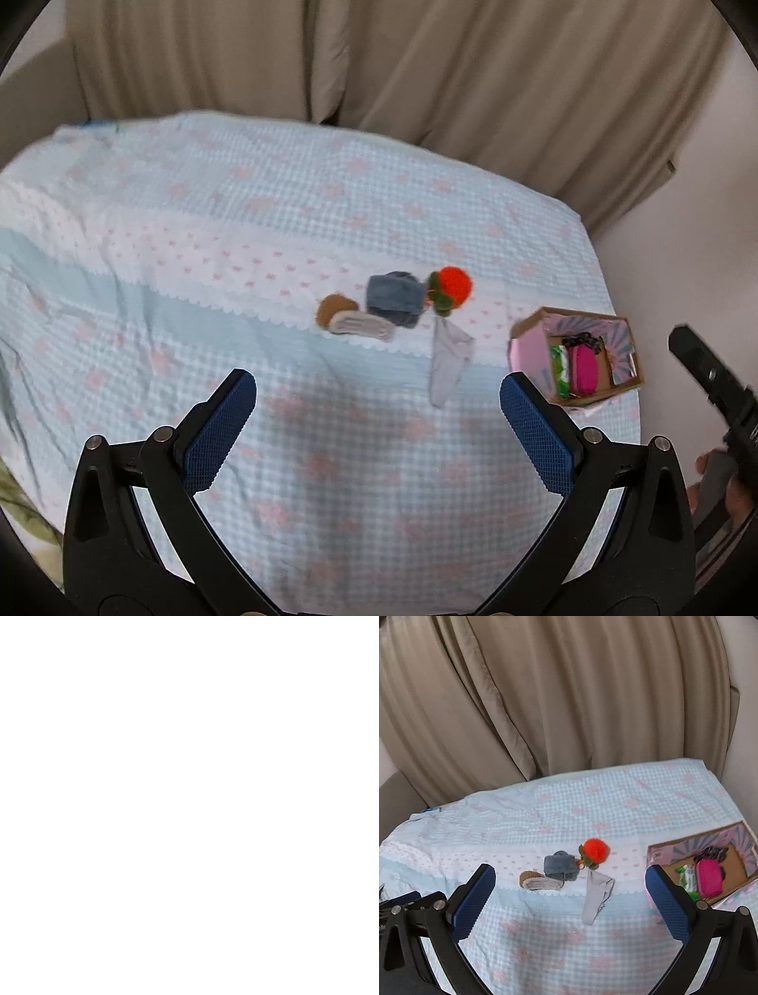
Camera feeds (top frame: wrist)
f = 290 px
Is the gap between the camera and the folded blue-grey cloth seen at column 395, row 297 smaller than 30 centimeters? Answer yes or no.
No.
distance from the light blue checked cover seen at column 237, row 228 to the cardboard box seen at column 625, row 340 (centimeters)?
That's roughly 85.4 centimeters.
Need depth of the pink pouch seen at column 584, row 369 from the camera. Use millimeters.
That's 458 millimeters.
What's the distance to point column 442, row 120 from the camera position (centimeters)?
Depth: 72.0 centimeters.
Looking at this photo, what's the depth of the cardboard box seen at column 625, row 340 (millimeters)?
492 millimeters or so.
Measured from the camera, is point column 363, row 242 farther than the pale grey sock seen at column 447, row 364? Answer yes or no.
Yes.
